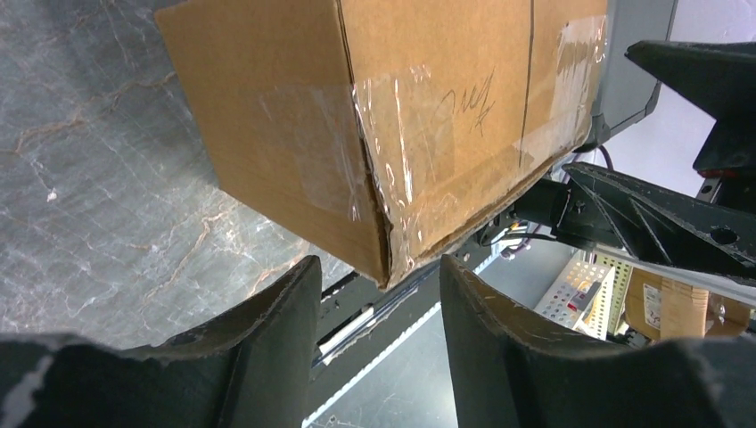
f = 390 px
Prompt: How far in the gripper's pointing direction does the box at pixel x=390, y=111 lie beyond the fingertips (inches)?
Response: ~1.1 in

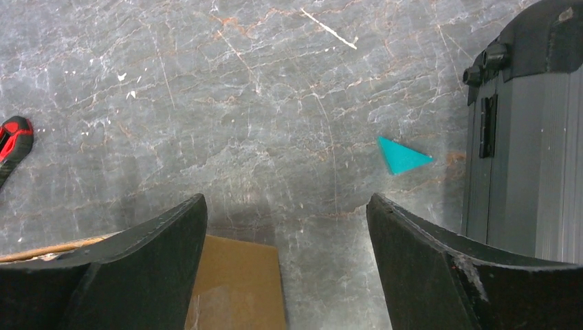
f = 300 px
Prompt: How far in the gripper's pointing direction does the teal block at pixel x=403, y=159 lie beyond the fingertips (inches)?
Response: ~3.0 in

